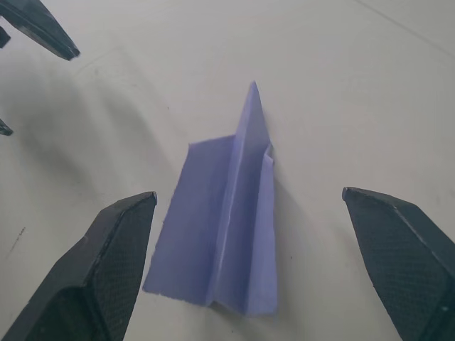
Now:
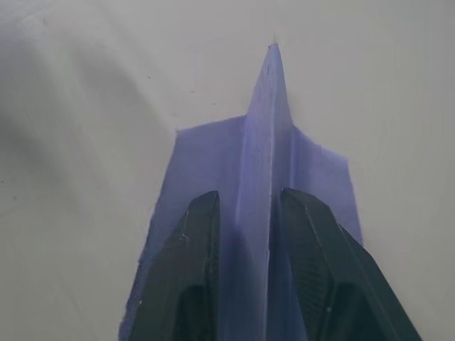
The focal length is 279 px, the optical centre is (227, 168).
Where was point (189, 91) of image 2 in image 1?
[199, 117]
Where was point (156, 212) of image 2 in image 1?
[171, 203]
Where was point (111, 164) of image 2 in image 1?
[142, 171]
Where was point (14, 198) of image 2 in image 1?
[78, 195]
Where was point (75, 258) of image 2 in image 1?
hidden
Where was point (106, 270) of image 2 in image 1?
hidden
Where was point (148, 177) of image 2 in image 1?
[167, 180]
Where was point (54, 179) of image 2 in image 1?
[104, 182]
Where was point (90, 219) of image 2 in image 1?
hidden
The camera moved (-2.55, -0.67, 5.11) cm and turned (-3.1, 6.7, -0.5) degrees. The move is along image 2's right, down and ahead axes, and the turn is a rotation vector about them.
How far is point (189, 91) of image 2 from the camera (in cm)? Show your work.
Same point in image 1: (199, 117)
Lens distortion: small
Without the rotation = (199, 117) rotated by (3.1, -6.7, 0.5) degrees = (165, 100)
Disparity in x = 165 - 189 = -24 px
Pixels from centre = 165 - 227 = -62 px
Depth = (focal length * move right - pixels from centre * move ahead) / disparity = (279 * (-2.55) - (-62) * 5.11) / (-24) = (-711.45 - (-316.82)) / (-24) = -394.63 / (-24) = 16.4 cm
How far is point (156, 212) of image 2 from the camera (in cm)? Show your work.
Same point in image 1: (171, 203)
Lens distortion: small
Without the rotation = (171, 203) rotated by (3.1, -6.7, 0.5) degrees = (136, 188)
Disparity in y = 188 - 212 = -24 px
Pixels from centre = 188 - 168 = 20 px
Depth = (focal length * move down - pixels from centre * move ahead) / disparity = (279 * (-0.67) - 20 * 5.11) / (-24) = (-186.93 - 102.2) / (-24) = -289.13 / (-24) = 12.0 cm
